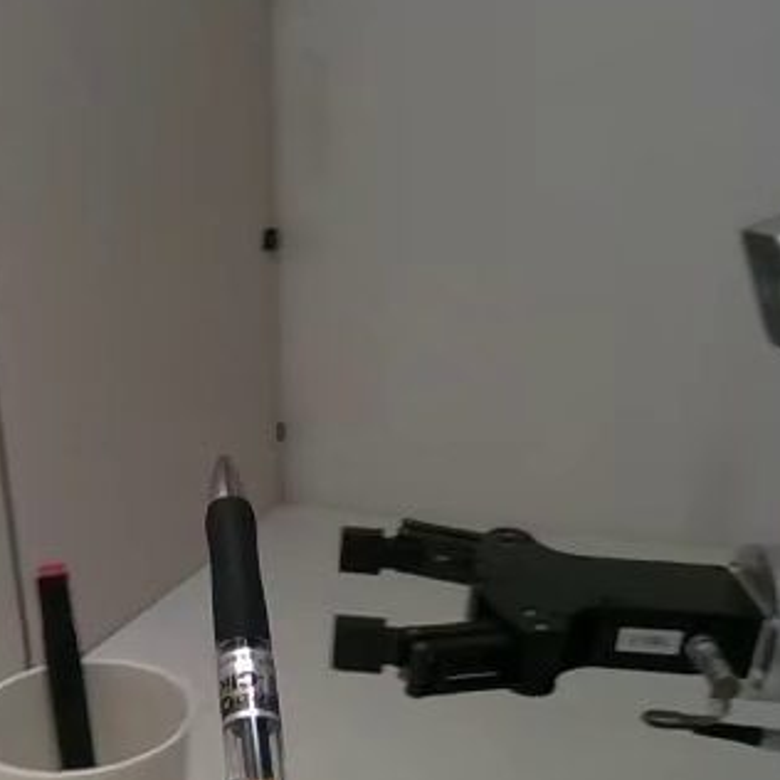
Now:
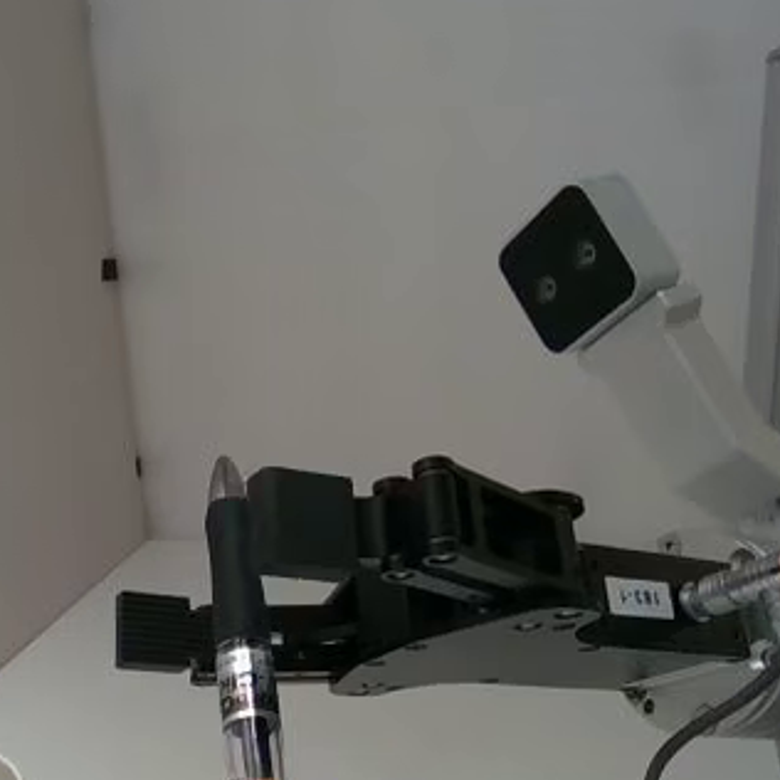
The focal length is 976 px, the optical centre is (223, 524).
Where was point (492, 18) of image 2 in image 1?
[681, 6]
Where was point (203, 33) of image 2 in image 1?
[384, 11]
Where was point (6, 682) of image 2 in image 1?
[146, 622]
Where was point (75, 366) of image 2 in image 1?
[231, 330]
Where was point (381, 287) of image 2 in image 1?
[539, 272]
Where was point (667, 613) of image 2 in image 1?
moved
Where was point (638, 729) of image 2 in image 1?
hidden
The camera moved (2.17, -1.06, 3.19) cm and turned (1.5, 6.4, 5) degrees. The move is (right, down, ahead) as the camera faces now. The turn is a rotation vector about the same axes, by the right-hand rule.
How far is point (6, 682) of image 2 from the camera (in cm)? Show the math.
Match in image 1: (146, 622)
Lens distortion: small
Without the rotation = (146, 622) rotated by (-1.5, -6.4, -5) degrees = (45, 661)
Parallax in x = 45 − 6 = 39 px
Pixels from centre = 45 − 223 = -178 px
Depth = (focal length × move right − pixels from centre × move ahead) ÷ parallax = (976 × 2.17 − (-178) × 3.19) ÷ 39 = (2117.92 − (-567.82)) ÷ 39 = 2685.74 ÷ 39 = 68.9 cm
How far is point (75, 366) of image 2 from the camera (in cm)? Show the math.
Match in image 1: (231, 330)
Lens distortion: small
Without the rotation = (231, 330) rotated by (-1.5, -6.4, -5) degrees = (106, 360)
Parallax in x = 106 − 75 = 31 px
Pixels from centre = 106 − 223 = -117 px
Depth = (focal length × move right − pixels from centre × move ahead) ÷ parallax = (976 × 2.17 − (-117) × 3.19) ÷ 31 = (2117.92 − (-373.23)) ÷ 31 = 2491.15 ÷ 31 = 80.4 cm
